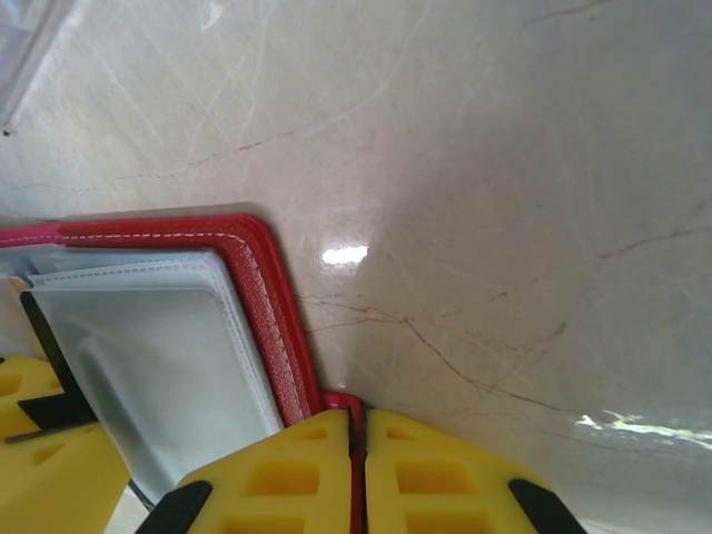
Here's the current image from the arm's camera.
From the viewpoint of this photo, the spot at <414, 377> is 8.0 cm away.
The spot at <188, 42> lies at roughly 6.5 cm from the camera.
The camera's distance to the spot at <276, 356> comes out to 8.6 cm.
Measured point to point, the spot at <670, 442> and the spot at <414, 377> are 4.0 cm apart.
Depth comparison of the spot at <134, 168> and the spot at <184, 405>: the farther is the spot at <184, 405>.
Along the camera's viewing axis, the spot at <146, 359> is 10.5 cm out.
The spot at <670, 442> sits 6.4 cm from the camera.
